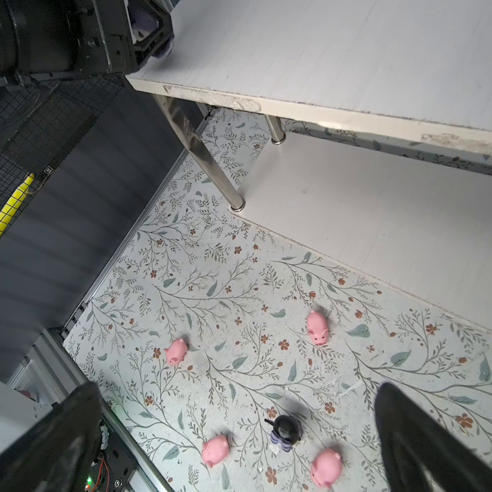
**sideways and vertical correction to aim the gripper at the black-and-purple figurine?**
right 6.9 centimeters, then down 30.1 centimeters

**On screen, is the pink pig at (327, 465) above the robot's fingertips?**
no

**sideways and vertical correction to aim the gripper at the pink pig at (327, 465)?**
right 12.0 centimeters, then down 32.1 centimeters

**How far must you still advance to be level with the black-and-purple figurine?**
about 16.2 centimeters

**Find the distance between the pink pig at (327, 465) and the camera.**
about 36.0 centimeters

